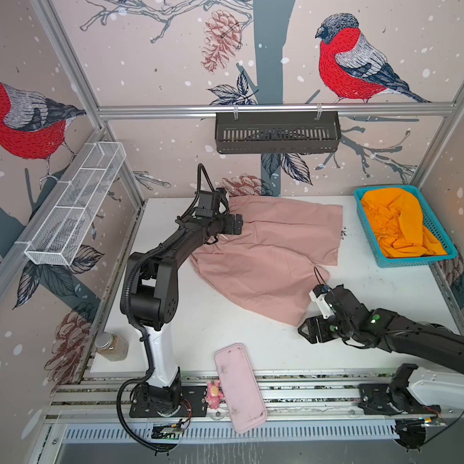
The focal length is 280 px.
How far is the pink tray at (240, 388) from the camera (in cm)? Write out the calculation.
Endpoints: (222, 393), (258, 383)
True size ≈ 9.6 cm
Size in the image = sqrt((258 - 222)^2 + (393 - 383)^2) = 37 px
Depth = focal length * true size / size in the image = 280 * 9.6 / 37 = 72.6 cm
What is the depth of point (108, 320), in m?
0.899
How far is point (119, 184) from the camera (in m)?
1.141
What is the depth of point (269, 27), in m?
0.801
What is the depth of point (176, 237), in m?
0.637
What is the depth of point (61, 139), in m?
0.813
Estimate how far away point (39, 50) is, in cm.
73.4
